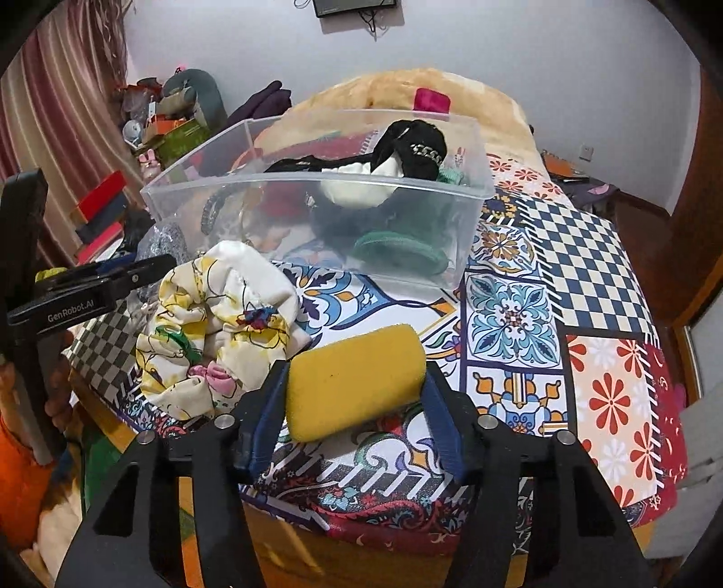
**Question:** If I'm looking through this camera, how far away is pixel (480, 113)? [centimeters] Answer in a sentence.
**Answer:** From the viewpoint of this photo, pixel (480, 113) is 50.2 centimeters away.

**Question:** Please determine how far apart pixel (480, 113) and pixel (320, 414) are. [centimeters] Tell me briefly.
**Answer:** Straight-line distance, pixel (480, 113) to pixel (320, 414): 70.2 centimeters.

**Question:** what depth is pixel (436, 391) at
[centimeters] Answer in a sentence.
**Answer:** The distance between the lens and pixel (436, 391) is 9.4 centimeters.

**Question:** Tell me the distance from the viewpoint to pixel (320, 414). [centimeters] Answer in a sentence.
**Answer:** The range from the camera to pixel (320, 414) is 10.2 centimeters.

